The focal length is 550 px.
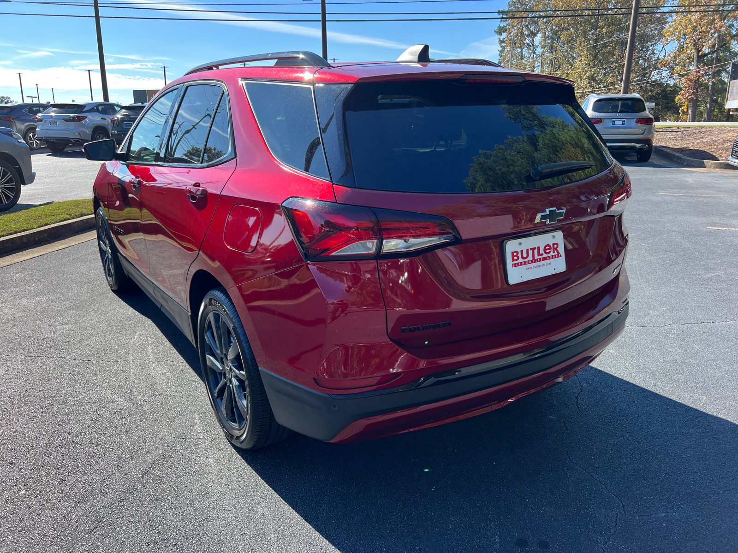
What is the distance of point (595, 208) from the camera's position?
2.30 metres

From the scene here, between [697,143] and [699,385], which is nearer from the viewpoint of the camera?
[699,385]

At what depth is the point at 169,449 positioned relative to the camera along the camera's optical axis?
2670 mm

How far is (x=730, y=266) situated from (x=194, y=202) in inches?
204

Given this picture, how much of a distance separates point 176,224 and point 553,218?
1.88 metres

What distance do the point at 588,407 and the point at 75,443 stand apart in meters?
2.67

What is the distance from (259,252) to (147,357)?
6.58 ft

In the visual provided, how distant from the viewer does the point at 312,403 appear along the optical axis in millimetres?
1998

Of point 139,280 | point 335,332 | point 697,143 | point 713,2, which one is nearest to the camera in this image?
point 335,332

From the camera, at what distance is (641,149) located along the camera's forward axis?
1577 centimetres

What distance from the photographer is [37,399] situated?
3.14 m

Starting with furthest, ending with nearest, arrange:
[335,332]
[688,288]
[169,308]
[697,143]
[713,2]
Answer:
[713,2], [697,143], [688,288], [169,308], [335,332]

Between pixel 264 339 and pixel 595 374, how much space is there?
218 centimetres

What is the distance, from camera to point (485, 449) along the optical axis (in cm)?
262

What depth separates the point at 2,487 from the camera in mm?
2404

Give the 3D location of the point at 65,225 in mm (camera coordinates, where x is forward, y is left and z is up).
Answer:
(7242, 4020, 675)

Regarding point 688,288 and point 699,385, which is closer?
point 699,385

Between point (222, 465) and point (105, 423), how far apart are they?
31.6 inches

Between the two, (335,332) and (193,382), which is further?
(193,382)

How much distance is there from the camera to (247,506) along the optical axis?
2277mm

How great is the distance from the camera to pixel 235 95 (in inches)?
103

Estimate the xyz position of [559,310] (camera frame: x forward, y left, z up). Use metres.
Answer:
(2.28, -0.79, -0.14)

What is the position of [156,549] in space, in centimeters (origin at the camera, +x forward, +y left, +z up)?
(205, 80, -102)
